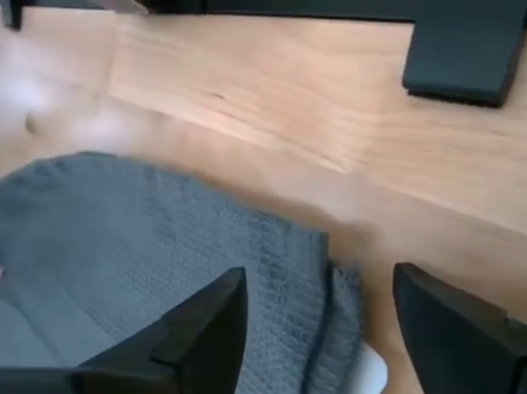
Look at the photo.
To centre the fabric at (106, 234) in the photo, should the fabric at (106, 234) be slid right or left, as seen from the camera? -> Right.
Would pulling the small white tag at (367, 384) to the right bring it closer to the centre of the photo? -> No.
